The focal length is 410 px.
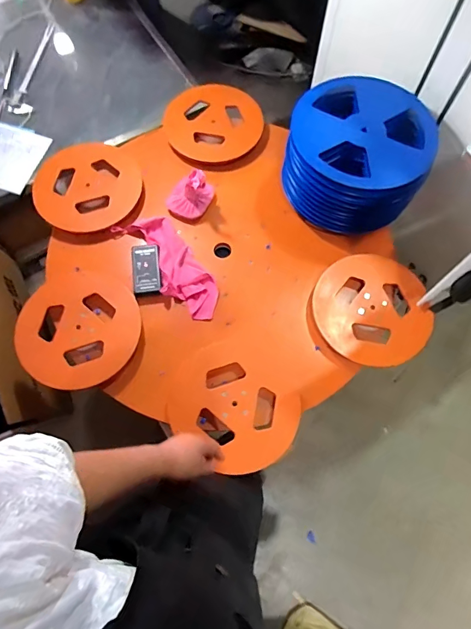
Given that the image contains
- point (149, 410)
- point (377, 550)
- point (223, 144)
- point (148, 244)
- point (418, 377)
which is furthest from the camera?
point (418, 377)

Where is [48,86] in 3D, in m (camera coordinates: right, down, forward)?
(-0.566, -0.690, 1.234)

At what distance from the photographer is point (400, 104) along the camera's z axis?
3.039 ft

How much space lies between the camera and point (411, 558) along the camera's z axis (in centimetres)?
121.2

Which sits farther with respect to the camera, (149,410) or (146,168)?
(146,168)

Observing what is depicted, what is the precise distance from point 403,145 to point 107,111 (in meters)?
0.869

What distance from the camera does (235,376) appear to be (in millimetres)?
880

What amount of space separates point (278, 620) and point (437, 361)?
917 mm

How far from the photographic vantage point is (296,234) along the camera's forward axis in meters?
1.037

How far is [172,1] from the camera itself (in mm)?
1854

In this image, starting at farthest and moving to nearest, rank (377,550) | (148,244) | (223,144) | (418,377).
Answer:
(418,377) → (377,550) → (223,144) → (148,244)

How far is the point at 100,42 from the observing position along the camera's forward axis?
55.29 inches

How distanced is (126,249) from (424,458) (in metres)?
1.118

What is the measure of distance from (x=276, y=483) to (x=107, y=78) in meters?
1.382

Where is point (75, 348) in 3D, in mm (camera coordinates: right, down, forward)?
(-351, 75, 894)

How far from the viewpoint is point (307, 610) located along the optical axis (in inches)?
43.74

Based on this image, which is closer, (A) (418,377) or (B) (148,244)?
(B) (148,244)

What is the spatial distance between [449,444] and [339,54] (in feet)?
4.015

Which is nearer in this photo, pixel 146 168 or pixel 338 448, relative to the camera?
pixel 146 168

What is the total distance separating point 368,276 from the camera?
3.138 ft

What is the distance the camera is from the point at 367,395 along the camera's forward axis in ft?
4.440

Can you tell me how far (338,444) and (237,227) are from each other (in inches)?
29.88

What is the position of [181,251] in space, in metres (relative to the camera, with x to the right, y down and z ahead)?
(-0.132, -0.154, 0.999)
